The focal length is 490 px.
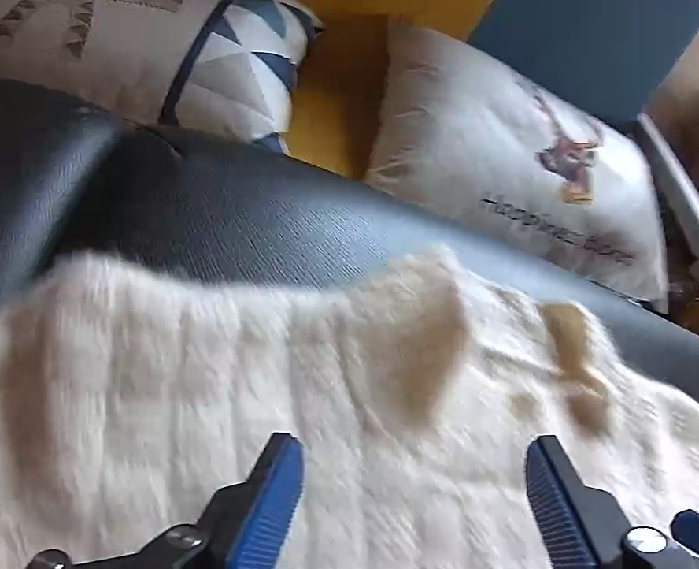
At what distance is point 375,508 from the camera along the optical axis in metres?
0.142

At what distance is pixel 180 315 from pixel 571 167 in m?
0.593

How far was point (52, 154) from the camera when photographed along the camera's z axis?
7.29 inches

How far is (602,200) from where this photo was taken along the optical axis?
23.81 inches

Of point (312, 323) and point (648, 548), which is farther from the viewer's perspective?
point (312, 323)

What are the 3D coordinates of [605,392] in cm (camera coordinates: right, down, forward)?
(12.3, 5.2, 20.7)

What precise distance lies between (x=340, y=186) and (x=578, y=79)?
669 mm

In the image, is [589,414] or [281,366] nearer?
[281,366]

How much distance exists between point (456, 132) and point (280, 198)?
1.239ft

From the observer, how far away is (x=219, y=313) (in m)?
0.148

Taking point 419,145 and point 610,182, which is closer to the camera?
point 419,145

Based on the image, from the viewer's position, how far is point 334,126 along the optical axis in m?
0.596

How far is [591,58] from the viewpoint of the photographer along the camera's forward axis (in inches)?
26.60

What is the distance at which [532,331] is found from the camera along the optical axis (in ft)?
0.756

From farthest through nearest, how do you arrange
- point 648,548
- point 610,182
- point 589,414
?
1. point 610,182
2. point 589,414
3. point 648,548

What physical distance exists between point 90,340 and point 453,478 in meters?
0.128

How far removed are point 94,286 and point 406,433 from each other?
0.113m

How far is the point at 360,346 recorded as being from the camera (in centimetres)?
17.0

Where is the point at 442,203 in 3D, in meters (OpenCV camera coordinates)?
(0.104, -0.092, 0.536)

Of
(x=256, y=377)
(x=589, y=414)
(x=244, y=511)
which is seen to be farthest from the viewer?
(x=589, y=414)

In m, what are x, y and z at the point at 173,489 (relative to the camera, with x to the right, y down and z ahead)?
(-0.050, 0.055, 0.118)

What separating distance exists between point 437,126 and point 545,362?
384 millimetres

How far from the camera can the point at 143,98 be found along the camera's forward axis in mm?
399
